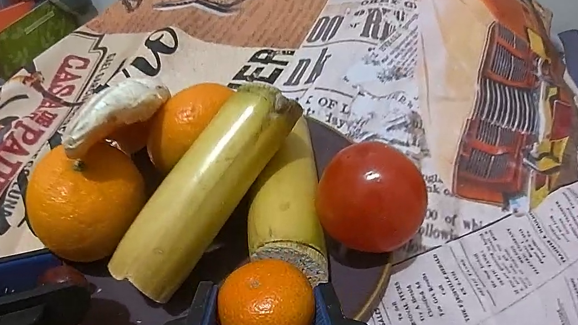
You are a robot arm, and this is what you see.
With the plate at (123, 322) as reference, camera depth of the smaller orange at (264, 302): closer.
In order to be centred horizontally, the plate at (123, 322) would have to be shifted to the right.
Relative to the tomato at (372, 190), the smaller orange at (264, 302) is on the left in the image.
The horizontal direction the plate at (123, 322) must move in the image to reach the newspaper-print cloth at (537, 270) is right.
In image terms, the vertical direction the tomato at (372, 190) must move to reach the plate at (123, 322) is down.
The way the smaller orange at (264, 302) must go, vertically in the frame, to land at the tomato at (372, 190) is up.
